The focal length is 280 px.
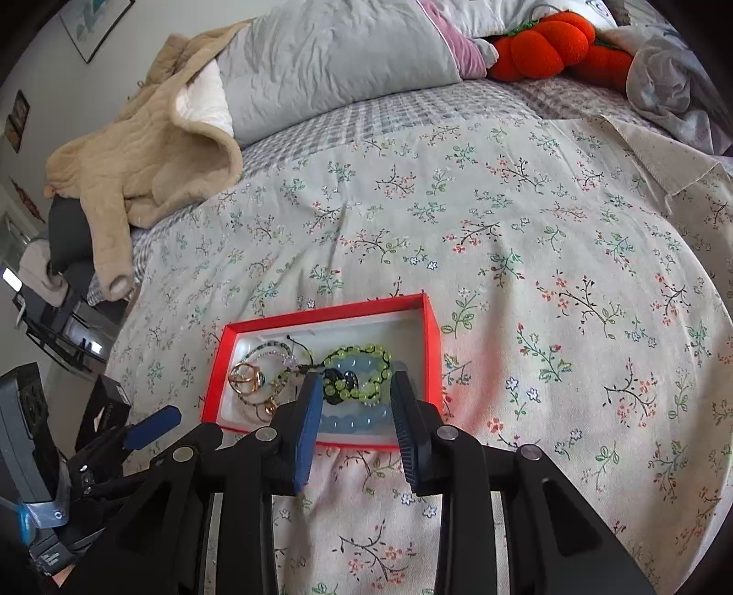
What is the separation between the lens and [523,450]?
0.07m

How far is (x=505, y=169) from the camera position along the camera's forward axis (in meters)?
0.29

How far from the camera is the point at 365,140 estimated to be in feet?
1.22

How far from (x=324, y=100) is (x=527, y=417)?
71.6 cm

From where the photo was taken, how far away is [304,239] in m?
0.38

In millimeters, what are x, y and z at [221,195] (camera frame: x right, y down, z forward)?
(-253, -212, 450)

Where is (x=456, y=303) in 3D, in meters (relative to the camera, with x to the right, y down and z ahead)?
(0.081, -0.005, 0.224)

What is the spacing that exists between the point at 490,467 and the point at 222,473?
7.6cm

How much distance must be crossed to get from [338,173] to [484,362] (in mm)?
327

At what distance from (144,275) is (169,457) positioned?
0.74 metres

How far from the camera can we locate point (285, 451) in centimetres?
7.3

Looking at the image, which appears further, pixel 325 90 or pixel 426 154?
pixel 325 90

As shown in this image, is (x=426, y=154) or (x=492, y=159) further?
(x=426, y=154)

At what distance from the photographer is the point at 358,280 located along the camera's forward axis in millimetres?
273

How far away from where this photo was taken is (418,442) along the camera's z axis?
74mm

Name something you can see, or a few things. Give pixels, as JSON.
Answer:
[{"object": "beige quilted blanket", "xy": [137, 155]}, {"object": "orange pumpkin-shaped plush", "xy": [541, 41]}, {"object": "grey pillow", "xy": [339, 60]}]

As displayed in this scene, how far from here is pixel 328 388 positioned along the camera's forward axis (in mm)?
162

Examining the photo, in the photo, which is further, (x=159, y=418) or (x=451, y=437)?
(x=159, y=418)
